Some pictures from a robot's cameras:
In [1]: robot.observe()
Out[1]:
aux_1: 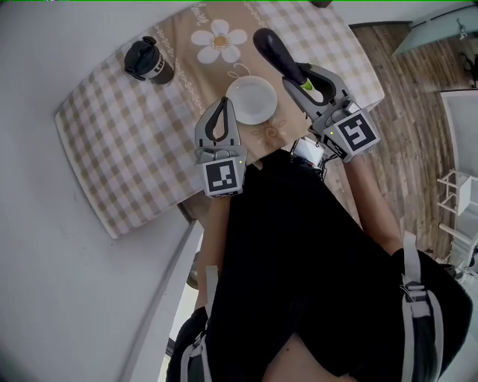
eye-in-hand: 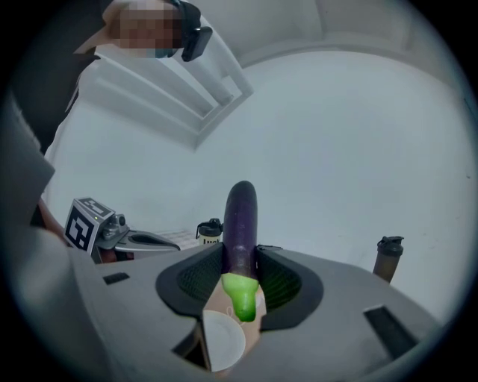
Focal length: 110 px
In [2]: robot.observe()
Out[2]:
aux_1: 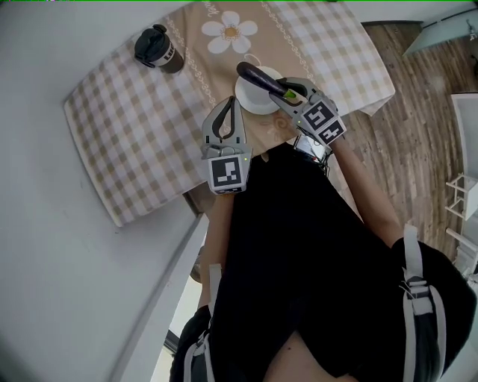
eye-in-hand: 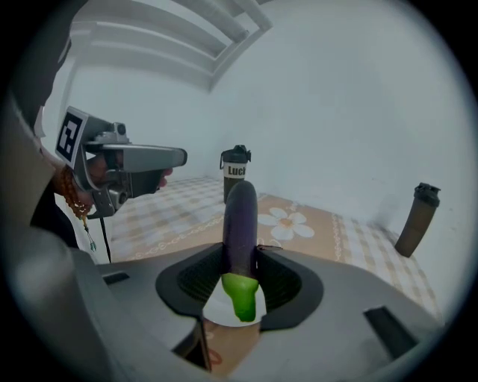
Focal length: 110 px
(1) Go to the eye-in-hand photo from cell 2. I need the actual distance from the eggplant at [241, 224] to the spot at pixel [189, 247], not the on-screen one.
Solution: Roughly 16.6 centimeters
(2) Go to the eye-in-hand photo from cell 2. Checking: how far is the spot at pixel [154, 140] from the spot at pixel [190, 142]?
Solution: Roughly 25.1 centimeters
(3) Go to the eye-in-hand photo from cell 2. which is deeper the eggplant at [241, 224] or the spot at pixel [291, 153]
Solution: The spot at pixel [291, 153]
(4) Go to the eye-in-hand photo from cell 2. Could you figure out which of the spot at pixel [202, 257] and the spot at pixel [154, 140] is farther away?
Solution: The spot at pixel [154, 140]
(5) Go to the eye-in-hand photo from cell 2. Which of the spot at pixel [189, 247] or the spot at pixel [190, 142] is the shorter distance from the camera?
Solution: The spot at pixel [189, 247]
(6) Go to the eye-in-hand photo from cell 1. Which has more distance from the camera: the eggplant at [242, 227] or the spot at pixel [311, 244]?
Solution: The spot at pixel [311, 244]
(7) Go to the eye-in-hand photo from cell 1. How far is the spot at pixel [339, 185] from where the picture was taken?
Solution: Roughly 39.1 centimeters
